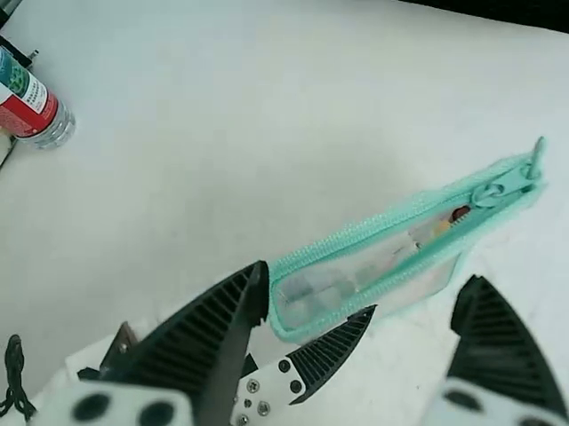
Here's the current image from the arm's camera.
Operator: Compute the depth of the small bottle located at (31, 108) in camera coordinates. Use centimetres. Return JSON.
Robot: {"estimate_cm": 42.8}
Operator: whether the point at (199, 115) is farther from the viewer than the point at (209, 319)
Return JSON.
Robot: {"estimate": true}
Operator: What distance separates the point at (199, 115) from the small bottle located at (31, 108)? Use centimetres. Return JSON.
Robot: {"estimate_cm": 17.5}
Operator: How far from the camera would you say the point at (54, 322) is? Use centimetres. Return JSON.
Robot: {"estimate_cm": 39.4}
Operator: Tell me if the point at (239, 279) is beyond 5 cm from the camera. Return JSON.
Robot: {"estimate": true}
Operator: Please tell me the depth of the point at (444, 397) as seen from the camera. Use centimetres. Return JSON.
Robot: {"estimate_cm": 7.8}
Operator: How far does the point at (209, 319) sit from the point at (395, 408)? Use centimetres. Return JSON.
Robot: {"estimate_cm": 26.8}
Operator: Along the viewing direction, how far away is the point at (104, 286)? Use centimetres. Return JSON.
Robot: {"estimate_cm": 39.8}
